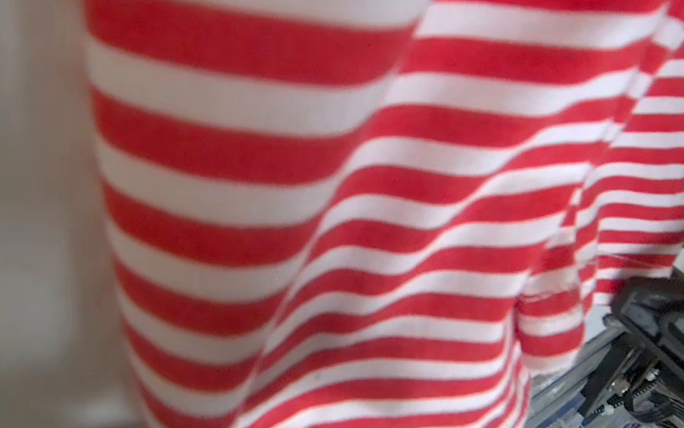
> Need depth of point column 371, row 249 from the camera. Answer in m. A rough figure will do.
0.09 metres.
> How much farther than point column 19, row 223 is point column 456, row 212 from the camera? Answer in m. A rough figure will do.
0.04 metres.
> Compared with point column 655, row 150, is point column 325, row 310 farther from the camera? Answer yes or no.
No.
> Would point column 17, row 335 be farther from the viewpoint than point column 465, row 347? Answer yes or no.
No.
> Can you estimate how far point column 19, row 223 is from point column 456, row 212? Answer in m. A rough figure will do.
0.07 metres.
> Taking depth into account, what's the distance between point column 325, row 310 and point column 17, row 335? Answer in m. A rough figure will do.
0.05 metres.
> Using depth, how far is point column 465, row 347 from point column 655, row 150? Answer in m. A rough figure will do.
0.08 metres.
